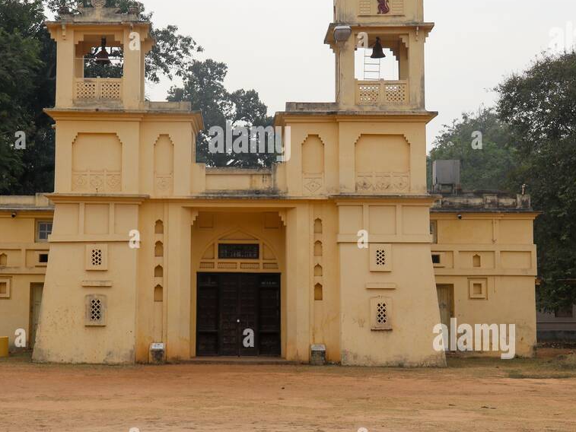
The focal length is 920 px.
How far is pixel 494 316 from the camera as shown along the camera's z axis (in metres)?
28.7

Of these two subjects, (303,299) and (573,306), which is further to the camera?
(573,306)

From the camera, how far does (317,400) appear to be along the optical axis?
1701cm

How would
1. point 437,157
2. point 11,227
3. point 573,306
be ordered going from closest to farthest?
1. point 11,227
2. point 573,306
3. point 437,157

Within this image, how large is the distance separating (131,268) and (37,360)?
3475 millimetres

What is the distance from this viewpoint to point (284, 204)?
25.3m

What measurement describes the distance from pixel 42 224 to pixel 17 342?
375cm

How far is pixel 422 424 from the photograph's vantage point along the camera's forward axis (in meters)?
13.8

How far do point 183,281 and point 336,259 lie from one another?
4220mm

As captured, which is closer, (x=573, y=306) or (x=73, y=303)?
(x=73, y=303)

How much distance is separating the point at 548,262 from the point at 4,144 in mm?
20814

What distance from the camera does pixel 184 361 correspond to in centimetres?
2483

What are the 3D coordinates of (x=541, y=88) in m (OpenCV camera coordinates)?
(9.84, -4.97, 35.89)

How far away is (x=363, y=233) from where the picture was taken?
81.6 feet

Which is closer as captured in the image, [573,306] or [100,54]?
[100,54]

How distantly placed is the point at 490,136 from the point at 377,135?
55513 millimetres

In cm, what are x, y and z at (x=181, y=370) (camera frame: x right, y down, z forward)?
(-266, 385, 2289)

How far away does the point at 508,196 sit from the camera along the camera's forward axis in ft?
96.1

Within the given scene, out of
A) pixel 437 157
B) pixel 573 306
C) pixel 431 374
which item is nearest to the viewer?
pixel 431 374

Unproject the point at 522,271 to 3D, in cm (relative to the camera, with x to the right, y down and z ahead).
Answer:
(726, 170, 2885)

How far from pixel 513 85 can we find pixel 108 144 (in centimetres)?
1844

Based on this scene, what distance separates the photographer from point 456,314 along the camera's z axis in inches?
1131

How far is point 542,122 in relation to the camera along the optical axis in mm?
35981
